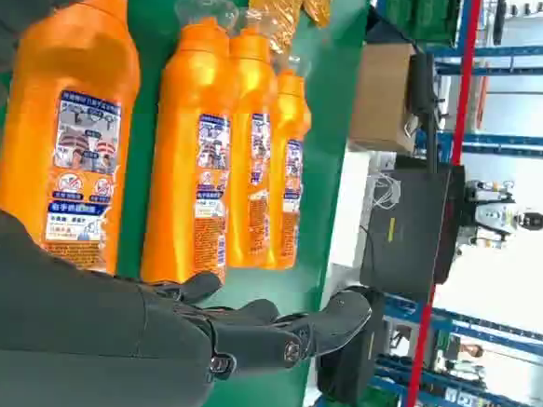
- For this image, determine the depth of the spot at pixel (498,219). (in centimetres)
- Approximately 383.9 centimetres
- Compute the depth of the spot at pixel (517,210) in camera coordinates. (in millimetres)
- Approximately 3818 millimetres
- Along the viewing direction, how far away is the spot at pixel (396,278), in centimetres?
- Approximately 109.8 centimetres
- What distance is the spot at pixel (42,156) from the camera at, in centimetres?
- Approximately 25.6 centimetres
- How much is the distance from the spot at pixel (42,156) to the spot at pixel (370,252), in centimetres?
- Approximately 102.8 centimetres
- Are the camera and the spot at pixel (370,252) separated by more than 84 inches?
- No
